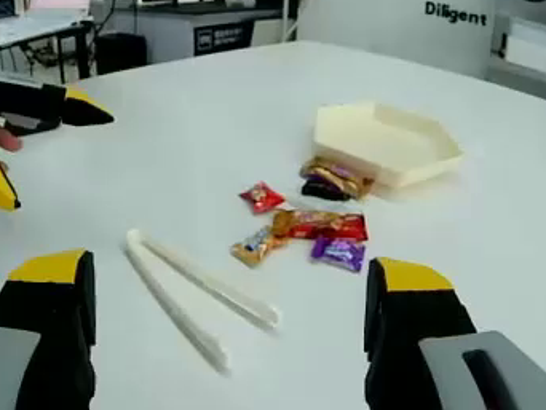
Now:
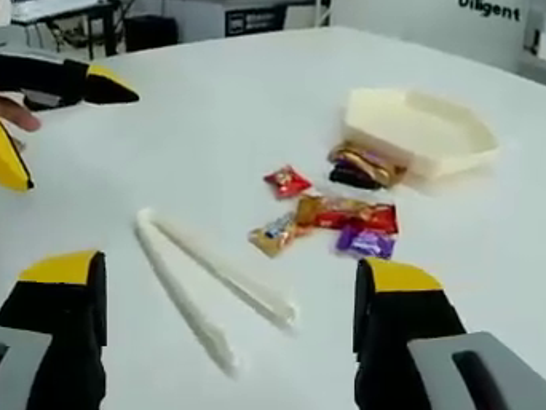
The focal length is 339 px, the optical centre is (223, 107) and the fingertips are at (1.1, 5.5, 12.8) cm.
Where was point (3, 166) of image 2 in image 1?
out of view
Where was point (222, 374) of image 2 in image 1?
[216, 375]
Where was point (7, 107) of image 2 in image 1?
out of view
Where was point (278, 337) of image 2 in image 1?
[265, 340]
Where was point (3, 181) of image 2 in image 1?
out of view
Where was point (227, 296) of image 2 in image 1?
[216, 306]
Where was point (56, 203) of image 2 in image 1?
[43, 222]
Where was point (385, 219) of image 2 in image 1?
[355, 228]
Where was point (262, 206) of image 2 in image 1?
[240, 221]
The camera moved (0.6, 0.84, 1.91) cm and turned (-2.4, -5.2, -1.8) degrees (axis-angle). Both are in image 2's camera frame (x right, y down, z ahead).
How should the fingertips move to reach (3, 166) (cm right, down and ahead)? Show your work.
Match in image 1: out of view, so can't triangulate
Depth by eye: about 14.6 cm
Right of the camera: about -11.3 cm
Down from the camera: about 3.0 cm
From the fingertips = (right, down, depth) - fingertips = (-11.3, 3.0, 14.6) - (1.1, 5.5, 12.8) = (-12.4, -2.5, 1.8) cm
Between the fingers? no
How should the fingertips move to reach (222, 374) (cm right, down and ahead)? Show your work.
Match in image 1: (216, 375)
Lens distortion: too large to triangulate
Depth by eye: about 13.6 cm
Right of the camera: about 0.0 cm
Down from the camera: about 13.9 cm
From the fingertips = (right, down, depth) - fingertips = (0.0, 13.9, 13.6) - (1.1, 5.5, 12.8) = (-1.1, 8.4, 0.8) cm
Between the fingers? no
